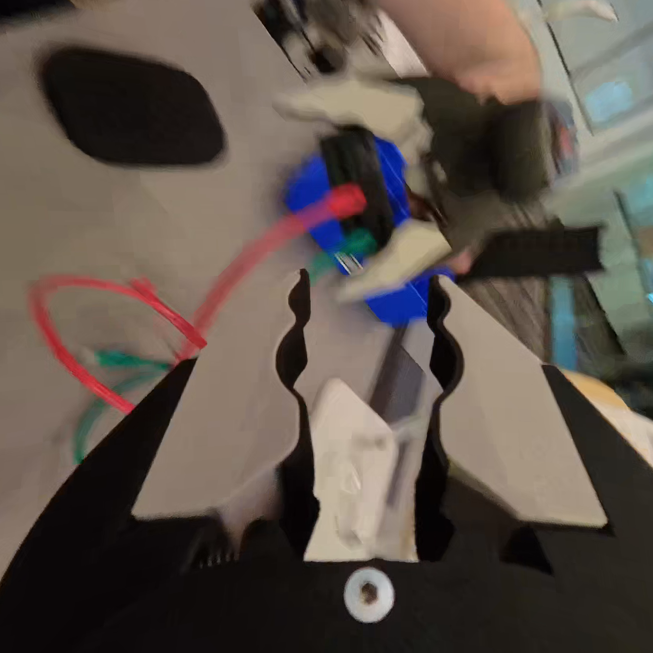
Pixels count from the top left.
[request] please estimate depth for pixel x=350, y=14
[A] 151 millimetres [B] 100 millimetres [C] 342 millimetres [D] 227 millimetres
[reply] [C]
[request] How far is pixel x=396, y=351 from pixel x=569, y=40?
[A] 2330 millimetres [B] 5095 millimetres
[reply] [B]
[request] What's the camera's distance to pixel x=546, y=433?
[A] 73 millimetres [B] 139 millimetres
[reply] [A]
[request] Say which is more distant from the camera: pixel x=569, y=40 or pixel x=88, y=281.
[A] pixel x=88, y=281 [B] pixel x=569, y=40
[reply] [B]
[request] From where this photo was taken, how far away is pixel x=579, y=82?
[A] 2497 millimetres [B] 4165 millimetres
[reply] [B]
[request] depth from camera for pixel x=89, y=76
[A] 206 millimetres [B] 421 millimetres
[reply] [B]
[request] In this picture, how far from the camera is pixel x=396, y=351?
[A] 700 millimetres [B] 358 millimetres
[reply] [A]
